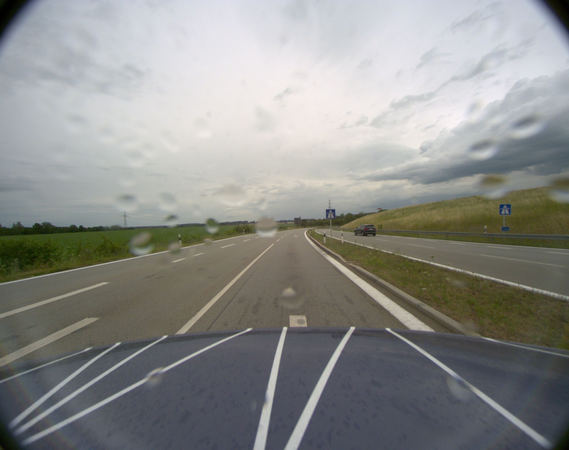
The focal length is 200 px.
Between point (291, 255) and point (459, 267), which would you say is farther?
point (291, 255)

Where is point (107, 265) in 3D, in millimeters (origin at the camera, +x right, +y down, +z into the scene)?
(-8582, 1854, 9600)

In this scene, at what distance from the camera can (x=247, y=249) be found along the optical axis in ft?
46.9

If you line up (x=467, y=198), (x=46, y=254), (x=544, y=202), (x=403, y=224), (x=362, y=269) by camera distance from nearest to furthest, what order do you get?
(x=362, y=269)
(x=46, y=254)
(x=544, y=202)
(x=403, y=224)
(x=467, y=198)

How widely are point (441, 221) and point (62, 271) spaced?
36786 mm

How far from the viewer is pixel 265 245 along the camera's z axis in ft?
53.5

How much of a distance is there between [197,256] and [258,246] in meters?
5.57

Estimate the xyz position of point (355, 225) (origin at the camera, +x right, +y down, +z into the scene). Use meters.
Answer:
(19.16, -0.55, 54.82)

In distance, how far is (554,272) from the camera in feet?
21.0

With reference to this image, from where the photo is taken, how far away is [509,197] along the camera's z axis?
3188 centimetres

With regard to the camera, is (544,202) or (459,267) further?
(544,202)

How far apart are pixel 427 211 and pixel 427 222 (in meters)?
13.8

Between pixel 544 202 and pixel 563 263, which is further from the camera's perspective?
pixel 544 202

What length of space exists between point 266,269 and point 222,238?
65.8ft

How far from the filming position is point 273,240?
2238 cm

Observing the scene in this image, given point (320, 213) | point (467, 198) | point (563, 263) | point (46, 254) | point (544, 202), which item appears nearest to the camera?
point (563, 263)

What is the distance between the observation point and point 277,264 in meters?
8.67

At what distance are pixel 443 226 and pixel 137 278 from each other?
31568 millimetres

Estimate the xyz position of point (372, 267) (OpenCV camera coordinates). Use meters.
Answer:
(3.19, 1.49, 7.34)

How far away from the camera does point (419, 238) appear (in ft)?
70.6

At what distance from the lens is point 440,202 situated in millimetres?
47639

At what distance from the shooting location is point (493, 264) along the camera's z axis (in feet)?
25.3

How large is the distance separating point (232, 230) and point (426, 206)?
145ft
